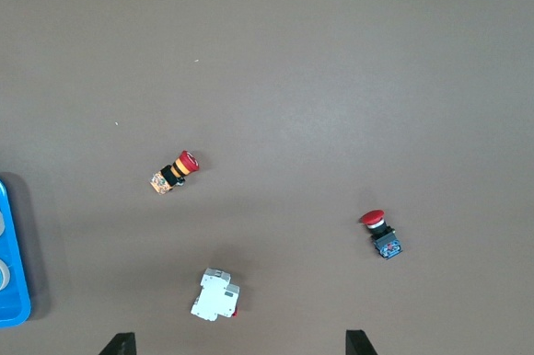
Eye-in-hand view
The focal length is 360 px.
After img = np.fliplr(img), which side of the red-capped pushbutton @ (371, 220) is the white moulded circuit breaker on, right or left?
right
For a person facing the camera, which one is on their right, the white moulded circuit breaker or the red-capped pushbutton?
the white moulded circuit breaker
